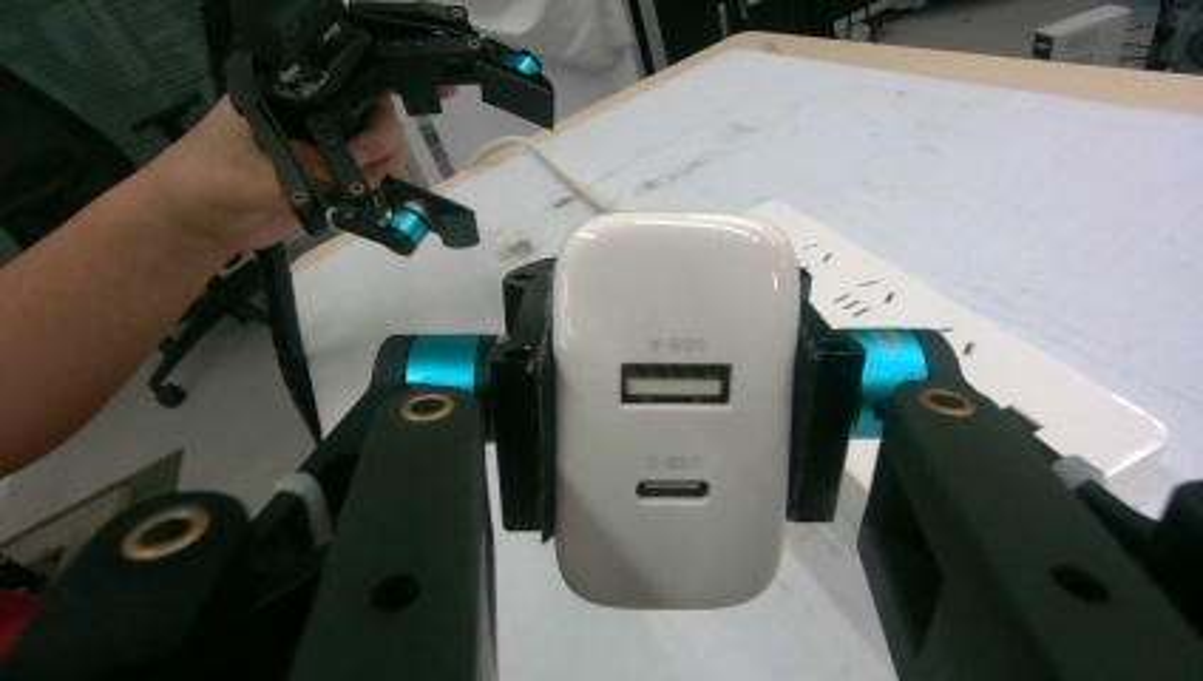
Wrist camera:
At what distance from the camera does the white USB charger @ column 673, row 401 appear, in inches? Roughly 3.5 in from the viewpoint.
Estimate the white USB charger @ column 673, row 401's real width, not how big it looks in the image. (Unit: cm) About 3.5 cm across.
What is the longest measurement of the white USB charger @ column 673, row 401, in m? Roughly 0.059 m.
